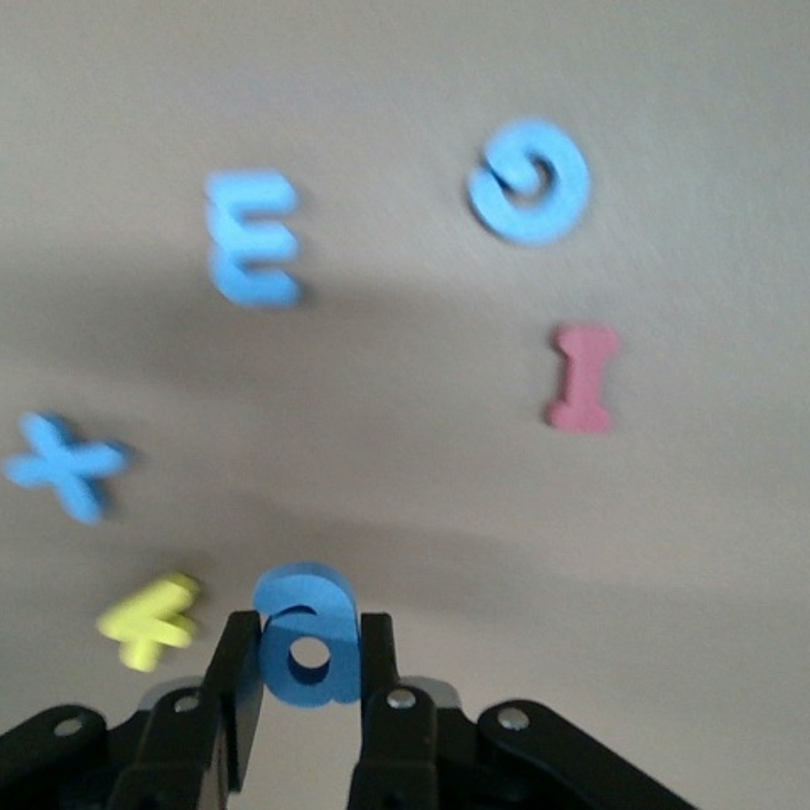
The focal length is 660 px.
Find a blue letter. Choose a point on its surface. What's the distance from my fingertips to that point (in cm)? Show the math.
Where the fingertips would meet: pixel (309, 645), depth ≈ 16.4 cm
Blue letter: pixel (307, 601), depth ≈ 14.8 cm
Forward = object depth - fingertip depth = 14.8 - 16.4 = -1.6 cm
Right of the fingertips ≈ 0.1 cm
Down from the fingertips ≈ -1.6 cm
Total distance = √(forward² + right² + down²) = √((-1.6)² + 0.1² + (-1.6)²) = 2.3 cm
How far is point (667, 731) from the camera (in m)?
0.225
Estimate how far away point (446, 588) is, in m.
0.219
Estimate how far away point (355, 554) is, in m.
0.219
